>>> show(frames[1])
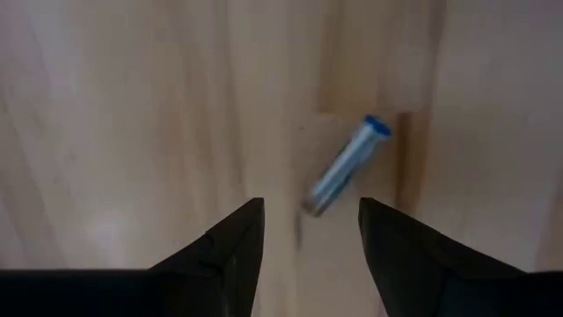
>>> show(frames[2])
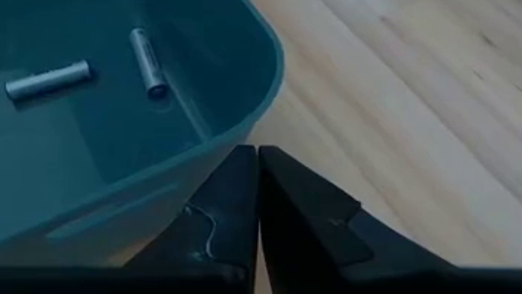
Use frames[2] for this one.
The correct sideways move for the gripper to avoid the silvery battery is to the right.
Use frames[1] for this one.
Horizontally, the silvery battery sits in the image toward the right.
